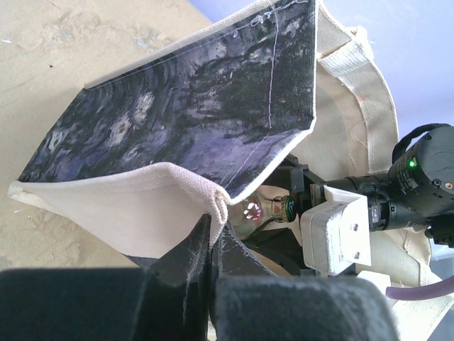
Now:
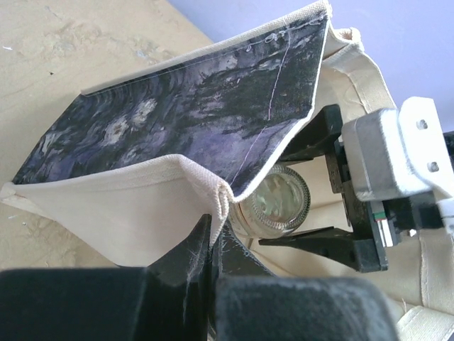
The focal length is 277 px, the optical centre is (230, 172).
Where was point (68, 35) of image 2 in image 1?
[67, 25]
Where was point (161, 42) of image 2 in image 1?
[162, 29]
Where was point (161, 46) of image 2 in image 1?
[162, 33]
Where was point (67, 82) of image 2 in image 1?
[67, 74]
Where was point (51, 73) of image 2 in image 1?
[51, 66]
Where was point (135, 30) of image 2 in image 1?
[136, 17]
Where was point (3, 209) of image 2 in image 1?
[8, 204]
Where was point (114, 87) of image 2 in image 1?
[114, 80]
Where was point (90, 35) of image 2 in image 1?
[89, 24]
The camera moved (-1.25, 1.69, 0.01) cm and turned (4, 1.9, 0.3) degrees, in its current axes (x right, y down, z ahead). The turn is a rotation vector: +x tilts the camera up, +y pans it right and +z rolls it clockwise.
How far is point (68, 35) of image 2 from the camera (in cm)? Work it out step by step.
Match in image 1: (67, 25)
Lens distortion: small
Corrected for the turn = (67, 25) rotated by (-4, -1.9, -0.3) degrees = (59, 47)
Parallax in y = 47 - 35 = 12 px
Pixels from centre = 47 - 172 = -125 px
Depth = (focal length · move down - pixels from centre · move ahead) / parallax = (277 · 1.69 - (-125) · 0.01) / 12 = (468.13 - (-1.25)) / 12 = 469.38 / 12 = 39.1 cm
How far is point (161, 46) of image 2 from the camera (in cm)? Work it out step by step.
Match in image 1: (162, 33)
Lens distortion: small
Corrected for the turn = (162, 33) rotated by (-4, -1.9, -0.3) degrees = (154, 56)
Parallax in y = 56 - 46 = 10 px
Pixels from centre = 56 - 172 = -116 px
Depth = (focal length · move down - pixels from centre · move ahead) / parallax = (277 · 1.69 - (-116) · 0.01) / 10 = (468.13 - (-1.16)) / 10 = 469.29 / 10 = 46.9 cm
